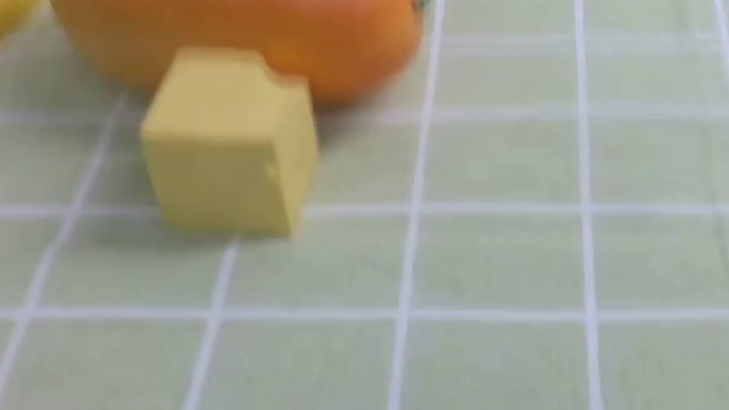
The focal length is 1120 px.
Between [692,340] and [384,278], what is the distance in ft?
0.270

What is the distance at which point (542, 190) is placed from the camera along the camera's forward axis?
0.317 m

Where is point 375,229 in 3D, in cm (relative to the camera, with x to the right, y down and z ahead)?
(0.3, 0.7, 31.3)

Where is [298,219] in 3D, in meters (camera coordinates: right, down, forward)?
(-0.018, 0.004, 0.319)

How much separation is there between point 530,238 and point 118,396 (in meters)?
0.113

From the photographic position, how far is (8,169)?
349 mm

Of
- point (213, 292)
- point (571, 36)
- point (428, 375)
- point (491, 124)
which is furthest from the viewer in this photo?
point (571, 36)

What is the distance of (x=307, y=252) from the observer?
311mm

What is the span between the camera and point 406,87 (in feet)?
1.171

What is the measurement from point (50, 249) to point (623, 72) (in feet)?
0.585

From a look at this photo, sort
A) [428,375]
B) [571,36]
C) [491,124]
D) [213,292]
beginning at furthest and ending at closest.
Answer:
[571,36], [491,124], [213,292], [428,375]

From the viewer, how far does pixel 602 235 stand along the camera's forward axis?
0.990 feet

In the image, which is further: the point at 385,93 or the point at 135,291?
the point at 385,93

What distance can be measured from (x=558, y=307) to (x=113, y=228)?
0.128 m

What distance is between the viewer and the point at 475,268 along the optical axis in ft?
0.981

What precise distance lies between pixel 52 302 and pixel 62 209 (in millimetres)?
36

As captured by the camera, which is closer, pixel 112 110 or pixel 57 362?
pixel 57 362

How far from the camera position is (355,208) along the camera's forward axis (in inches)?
12.60

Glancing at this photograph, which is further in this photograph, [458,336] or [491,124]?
[491,124]

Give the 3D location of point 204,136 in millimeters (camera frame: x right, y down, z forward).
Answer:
(-41, -17, 296)

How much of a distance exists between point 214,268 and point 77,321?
0.121 ft

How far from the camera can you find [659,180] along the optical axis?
314mm

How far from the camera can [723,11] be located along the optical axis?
1.207 ft
